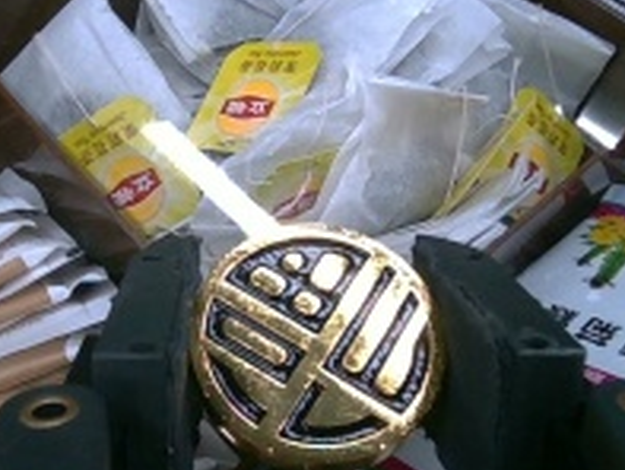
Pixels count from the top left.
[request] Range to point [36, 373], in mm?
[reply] Its depth is about 120 millimeters.
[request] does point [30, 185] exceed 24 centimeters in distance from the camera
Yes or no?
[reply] No
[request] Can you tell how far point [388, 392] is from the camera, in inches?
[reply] Close to 3.3 inches.
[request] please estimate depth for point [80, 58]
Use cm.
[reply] Somewhere near 16.4 centimeters.
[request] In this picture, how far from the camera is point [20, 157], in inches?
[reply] Looks like 6.5 inches.
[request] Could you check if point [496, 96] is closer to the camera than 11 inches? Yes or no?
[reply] Yes
